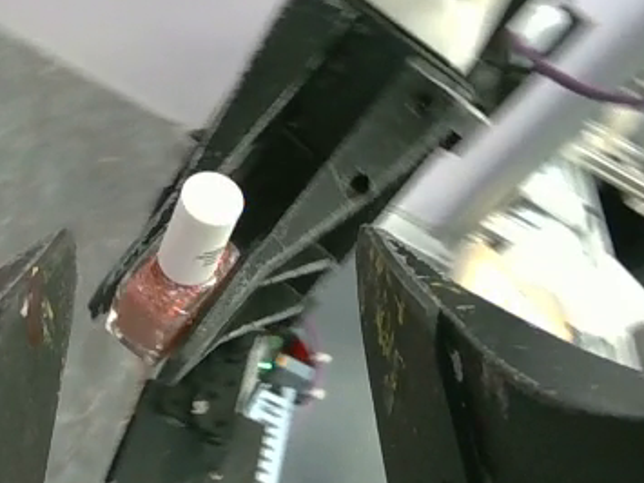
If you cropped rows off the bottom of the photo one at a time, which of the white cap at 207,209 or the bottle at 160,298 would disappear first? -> the bottle
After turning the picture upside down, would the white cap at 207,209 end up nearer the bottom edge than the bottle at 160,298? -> yes
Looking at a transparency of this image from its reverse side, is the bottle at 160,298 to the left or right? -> right
